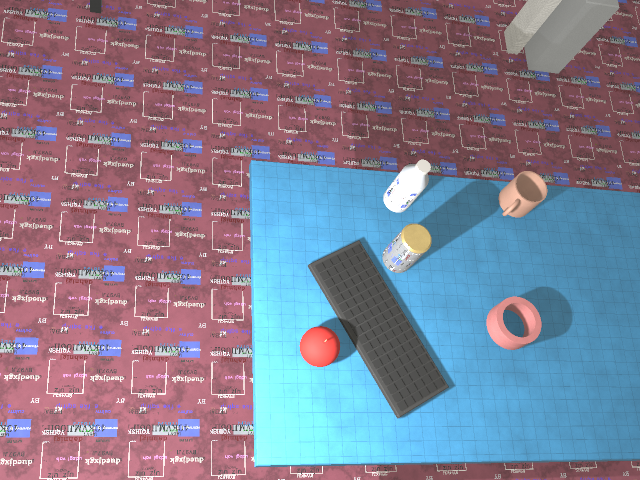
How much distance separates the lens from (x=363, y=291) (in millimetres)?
1663

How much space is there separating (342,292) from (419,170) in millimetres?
295

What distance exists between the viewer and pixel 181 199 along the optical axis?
2545 mm

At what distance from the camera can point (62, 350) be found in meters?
2.269

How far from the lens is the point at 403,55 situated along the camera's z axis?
301.3cm

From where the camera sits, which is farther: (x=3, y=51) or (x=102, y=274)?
(x=3, y=51)

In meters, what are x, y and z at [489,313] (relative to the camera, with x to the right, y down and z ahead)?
(0.366, 0.159, 1.730)

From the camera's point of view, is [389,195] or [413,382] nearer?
[413,382]

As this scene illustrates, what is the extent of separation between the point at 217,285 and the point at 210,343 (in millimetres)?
185

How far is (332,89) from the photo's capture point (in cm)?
286.6

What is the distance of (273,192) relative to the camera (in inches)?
67.43

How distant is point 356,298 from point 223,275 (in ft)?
3.000

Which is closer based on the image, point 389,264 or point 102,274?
point 389,264

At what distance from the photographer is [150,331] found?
7.730 feet

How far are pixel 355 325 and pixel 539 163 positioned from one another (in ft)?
5.306

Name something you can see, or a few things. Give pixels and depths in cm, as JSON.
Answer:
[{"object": "bottle", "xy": [407, 186], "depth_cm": 167.3}]

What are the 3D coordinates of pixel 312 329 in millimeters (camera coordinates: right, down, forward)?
(-15, 174, 1556)

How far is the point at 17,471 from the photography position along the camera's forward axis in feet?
6.951
